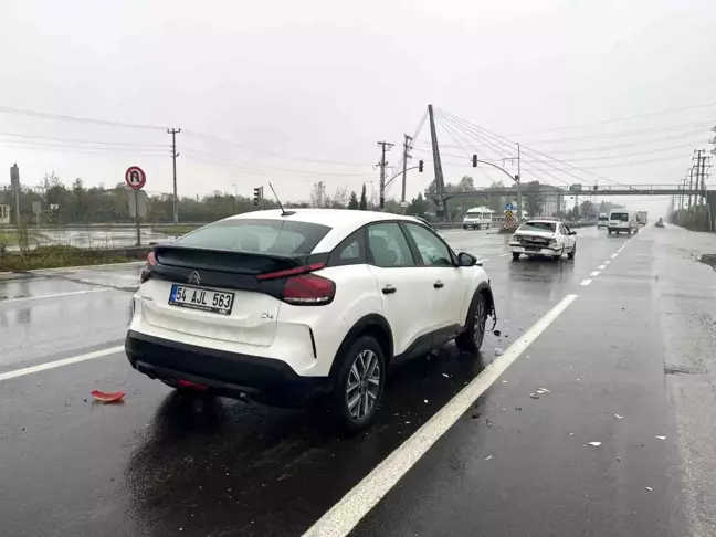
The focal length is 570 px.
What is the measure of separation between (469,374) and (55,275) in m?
11.1

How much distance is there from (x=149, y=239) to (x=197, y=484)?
91.8 feet

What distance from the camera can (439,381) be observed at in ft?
18.4

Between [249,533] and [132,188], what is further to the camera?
[132,188]

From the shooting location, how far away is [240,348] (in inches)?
152

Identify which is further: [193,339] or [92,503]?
[193,339]

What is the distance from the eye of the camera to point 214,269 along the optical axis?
158 inches

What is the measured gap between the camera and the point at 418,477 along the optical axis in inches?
141

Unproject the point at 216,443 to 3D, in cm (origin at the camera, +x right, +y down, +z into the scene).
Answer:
(-100, 124, 400)

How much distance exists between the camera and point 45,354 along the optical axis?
20.5 ft

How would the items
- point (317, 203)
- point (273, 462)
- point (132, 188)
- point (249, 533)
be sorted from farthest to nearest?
point (317, 203) > point (132, 188) > point (273, 462) > point (249, 533)

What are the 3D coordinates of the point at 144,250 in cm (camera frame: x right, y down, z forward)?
(-681, -58, 1806)

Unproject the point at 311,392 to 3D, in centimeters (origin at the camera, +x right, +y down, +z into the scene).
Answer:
(-32, 84, 383)

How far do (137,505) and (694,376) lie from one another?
5.57 metres

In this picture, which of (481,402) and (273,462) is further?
(481,402)

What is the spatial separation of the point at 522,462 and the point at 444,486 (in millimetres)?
686

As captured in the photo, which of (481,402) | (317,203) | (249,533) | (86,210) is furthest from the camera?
(317,203)

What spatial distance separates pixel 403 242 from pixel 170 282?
2123 mm

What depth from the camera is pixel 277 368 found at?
3.73m

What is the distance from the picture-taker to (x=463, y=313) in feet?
20.4

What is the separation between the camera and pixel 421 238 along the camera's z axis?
5691 mm

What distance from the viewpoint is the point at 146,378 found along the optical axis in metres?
5.41

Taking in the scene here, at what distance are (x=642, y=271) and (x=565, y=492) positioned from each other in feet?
52.3
